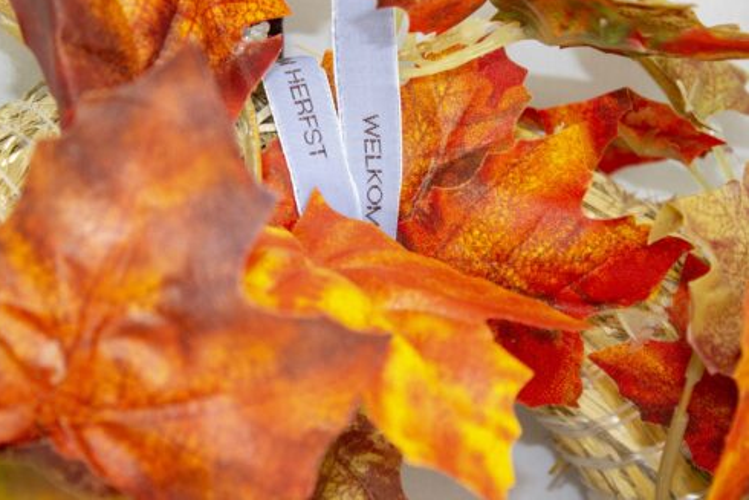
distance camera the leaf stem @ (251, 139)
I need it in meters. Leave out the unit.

0.368

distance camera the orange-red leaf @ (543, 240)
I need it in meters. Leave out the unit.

0.366

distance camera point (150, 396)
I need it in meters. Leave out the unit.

0.273

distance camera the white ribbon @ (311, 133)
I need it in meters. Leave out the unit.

0.371

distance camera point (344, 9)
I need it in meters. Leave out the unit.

0.374

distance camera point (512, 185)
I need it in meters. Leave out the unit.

0.365

